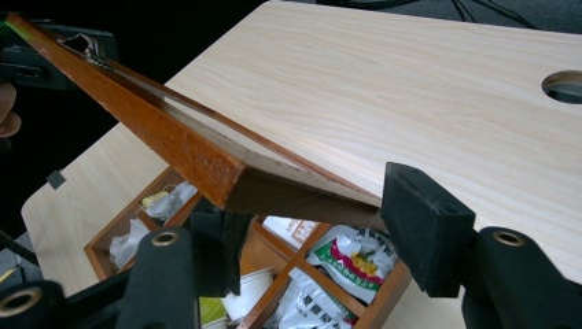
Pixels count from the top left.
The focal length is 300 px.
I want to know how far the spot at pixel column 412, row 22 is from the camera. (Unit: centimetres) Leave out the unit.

44

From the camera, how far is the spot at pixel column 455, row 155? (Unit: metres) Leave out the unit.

0.29

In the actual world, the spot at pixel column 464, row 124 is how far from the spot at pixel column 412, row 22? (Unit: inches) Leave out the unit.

8

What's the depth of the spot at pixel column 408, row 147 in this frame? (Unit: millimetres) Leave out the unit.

315

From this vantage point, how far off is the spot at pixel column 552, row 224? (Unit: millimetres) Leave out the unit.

234

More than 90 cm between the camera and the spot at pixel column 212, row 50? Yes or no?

no

